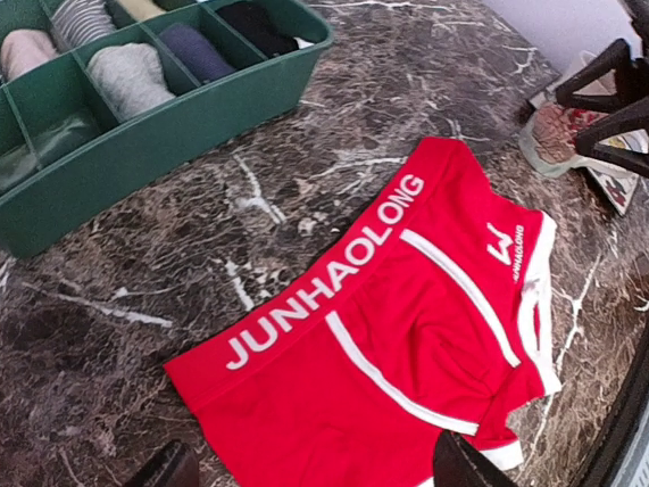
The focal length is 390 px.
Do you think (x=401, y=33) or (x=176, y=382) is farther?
(x=401, y=33)

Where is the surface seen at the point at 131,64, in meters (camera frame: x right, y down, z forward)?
(-0.142, -0.135, 0.245)

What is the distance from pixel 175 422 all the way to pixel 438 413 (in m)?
0.178

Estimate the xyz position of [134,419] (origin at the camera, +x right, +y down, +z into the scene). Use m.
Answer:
(-0.117, 0.109, 0.205)

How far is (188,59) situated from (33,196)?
0.513 feet

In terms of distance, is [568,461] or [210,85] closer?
[210,85]

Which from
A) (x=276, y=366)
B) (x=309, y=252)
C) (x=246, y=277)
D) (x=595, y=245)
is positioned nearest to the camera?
(x=276, y=366)

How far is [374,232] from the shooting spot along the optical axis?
11.77 inches

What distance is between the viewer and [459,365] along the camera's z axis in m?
0.270

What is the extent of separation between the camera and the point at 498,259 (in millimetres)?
322

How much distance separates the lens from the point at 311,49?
26.5 centimetres

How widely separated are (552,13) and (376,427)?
772 mm

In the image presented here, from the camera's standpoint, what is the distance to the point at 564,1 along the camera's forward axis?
1.784 ft

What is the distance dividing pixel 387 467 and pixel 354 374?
0.223ft

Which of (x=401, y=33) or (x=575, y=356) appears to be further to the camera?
(x=401, y=33)

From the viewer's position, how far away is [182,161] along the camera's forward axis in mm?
278

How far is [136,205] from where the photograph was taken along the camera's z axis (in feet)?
0.869

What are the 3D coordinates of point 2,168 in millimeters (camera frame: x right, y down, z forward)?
(-250, -60, 229)

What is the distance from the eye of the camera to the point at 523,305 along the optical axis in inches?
12.41

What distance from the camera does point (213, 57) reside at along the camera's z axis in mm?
270

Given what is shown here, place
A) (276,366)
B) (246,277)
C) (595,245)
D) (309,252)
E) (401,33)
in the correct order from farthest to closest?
(401,33) > (595,245) > (309,252) > (246,277) > (276,366)

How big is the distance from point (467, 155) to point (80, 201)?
345 millimetres

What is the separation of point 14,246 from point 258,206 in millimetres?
180
